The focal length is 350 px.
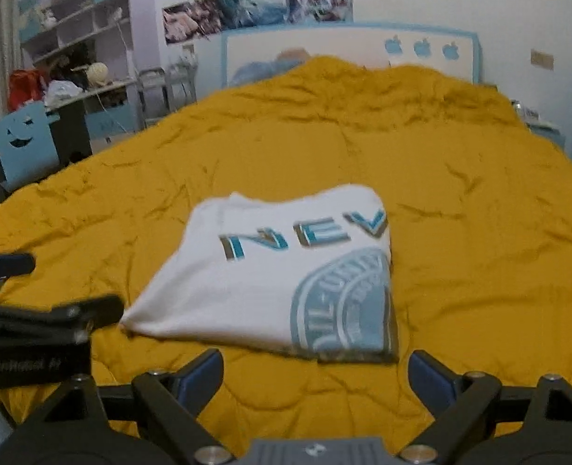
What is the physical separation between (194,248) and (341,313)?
0.174 metres

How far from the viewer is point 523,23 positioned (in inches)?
56.32

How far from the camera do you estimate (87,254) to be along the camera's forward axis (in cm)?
43.2

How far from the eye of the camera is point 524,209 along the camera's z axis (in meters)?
0.465

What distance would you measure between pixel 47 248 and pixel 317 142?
0.663m

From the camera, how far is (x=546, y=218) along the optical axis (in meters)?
0.438

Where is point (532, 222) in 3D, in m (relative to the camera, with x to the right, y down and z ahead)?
(0.358, -0.024, 0.419)

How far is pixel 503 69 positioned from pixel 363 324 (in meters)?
2.105

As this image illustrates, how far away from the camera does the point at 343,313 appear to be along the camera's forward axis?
26.4 cm

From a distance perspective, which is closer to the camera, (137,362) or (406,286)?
(137,362)

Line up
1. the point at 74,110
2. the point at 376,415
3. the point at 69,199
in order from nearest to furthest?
1. the point at 376,415
2. the point at 69,199
3. the point at 74,110

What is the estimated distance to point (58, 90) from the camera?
1873mm

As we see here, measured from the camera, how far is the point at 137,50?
6.186 ft

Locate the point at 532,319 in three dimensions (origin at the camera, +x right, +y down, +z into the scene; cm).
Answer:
(21.3, 7.1, 24.1)

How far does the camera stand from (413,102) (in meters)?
1.298

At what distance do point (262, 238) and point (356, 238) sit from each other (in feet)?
0.332

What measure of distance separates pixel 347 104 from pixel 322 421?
54.16 inches

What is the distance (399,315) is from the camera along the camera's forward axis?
28.4 centimetres

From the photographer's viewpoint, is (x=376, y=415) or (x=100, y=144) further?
(x=100, y=144)

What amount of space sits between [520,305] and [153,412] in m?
0.312

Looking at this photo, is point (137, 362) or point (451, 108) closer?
point (137, 362)

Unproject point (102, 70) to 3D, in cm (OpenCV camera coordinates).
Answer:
(-113.1, -101.6, 176.4)

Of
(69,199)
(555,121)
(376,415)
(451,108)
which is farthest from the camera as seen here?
(555,121)
